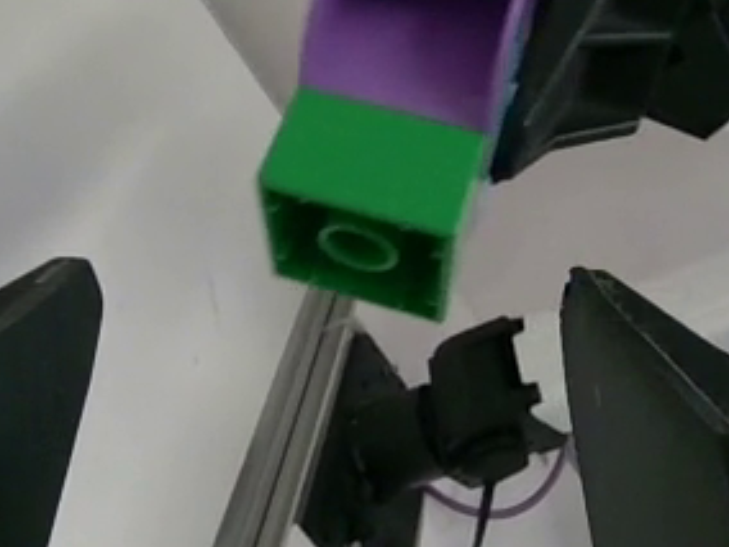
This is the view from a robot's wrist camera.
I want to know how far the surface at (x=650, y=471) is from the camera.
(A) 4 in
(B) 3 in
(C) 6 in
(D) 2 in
A
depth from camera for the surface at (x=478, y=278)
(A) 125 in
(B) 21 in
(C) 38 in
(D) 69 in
C
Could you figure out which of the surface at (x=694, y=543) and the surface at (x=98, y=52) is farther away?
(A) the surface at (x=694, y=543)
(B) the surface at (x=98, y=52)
B
